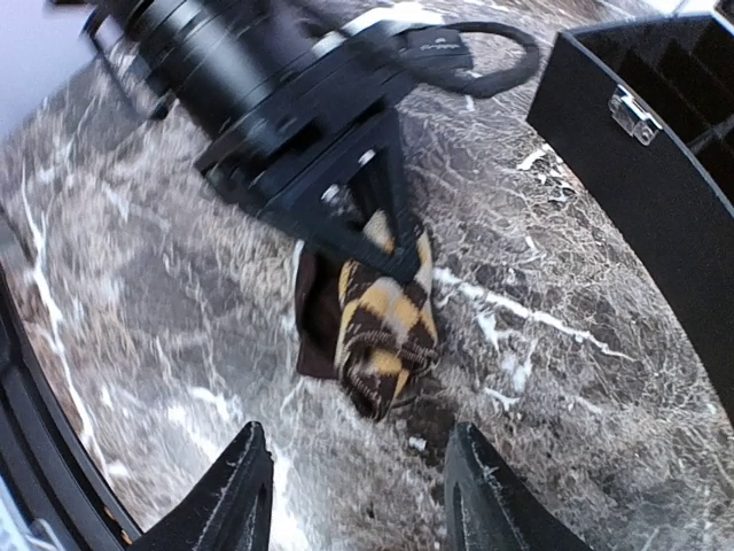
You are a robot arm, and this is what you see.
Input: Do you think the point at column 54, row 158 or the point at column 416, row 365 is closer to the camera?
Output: point at column 416, row 365
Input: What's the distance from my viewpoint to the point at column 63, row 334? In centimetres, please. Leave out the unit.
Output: 19.9
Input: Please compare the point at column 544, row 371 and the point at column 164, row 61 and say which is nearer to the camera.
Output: point at column 164, row 61
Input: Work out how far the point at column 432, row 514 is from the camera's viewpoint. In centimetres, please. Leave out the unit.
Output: 15.4
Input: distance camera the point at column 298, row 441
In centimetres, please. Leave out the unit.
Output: 17.1
